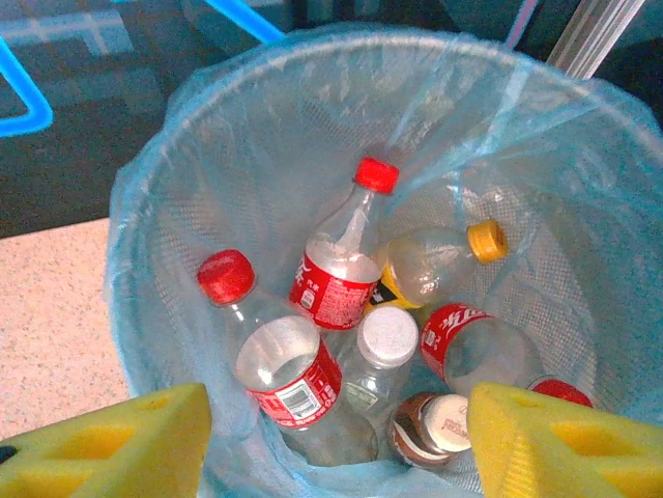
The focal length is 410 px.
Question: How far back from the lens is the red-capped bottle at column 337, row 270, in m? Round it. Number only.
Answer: 0.30

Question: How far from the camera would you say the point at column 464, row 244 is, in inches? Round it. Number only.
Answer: 12

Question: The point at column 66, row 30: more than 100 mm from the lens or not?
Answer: Yes

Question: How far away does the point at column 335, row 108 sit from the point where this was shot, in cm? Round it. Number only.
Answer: 25

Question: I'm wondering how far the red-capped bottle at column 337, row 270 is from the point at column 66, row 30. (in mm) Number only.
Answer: 278

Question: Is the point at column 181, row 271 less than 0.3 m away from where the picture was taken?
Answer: Yes

